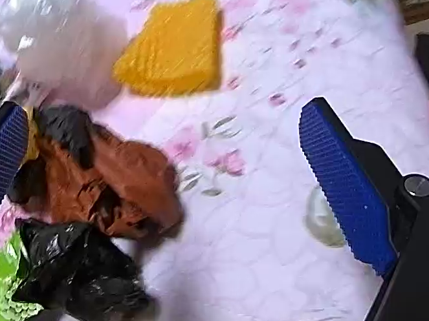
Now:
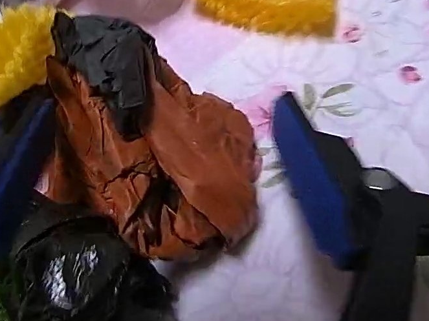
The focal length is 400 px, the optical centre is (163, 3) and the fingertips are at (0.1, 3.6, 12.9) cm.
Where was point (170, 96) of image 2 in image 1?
[104, 142]
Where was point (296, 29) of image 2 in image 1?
[194, 89]
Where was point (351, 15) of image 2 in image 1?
[232, 70]
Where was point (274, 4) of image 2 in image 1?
[171, 77]
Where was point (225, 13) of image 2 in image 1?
[146, 90]
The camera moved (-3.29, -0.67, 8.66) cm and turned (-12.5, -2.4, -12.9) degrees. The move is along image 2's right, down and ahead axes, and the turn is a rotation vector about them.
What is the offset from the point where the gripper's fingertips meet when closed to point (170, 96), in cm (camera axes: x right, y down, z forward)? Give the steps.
Same point in image 1: (104, 142)
Lens distortion: too large to triangulate
Depth ~ 11.0 cm
Right of the camera = (x - centre x) * depth / focal length = (170 - 163) * 11.0 / 400 = 0.2 cm
Down from the camera = (y - centre y) * depth / focal length = (96 - 3) * 11.0 / 400 = 2.6 cm
From the fingertips = (right, down, depth) - fingertips = (0.2, 2.6, 11.0) - (0.1, 3.6, 12.9) = (0.1, -1.0, -1.9) cm
Between the fingers? maybe
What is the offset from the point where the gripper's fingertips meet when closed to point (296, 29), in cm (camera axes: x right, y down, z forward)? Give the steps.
Same point in image 1: (194, 89)
Lens distortion: small
With the camera's turn undone = (194, 89) rotated by (12.5, 2.4, 12.9) degrees = (200, 8)
Disparity in x = 200 - 296 = -96 px
Pixels from centre = 200 - 163 = 37 px
Depth = (focal length * move right - pixels from centre * move ahead) / disparity = (400 * (-3.29) - 37 * 8.66) / (-96) = (-1316 - 320.42) / (-96) = -1636.42 / (-96) = 17.0 cm
Right of the camera ~ 5.9 cm
Down from the camera ~ 1.1 cm
From the fingertips = (right, down, depth) - fingertips = (5.9, 1.1, 17.0) - (0.1, 3.6, 12.9) = (5.8, -2.5, 4.1) cm
Between the fingers? no
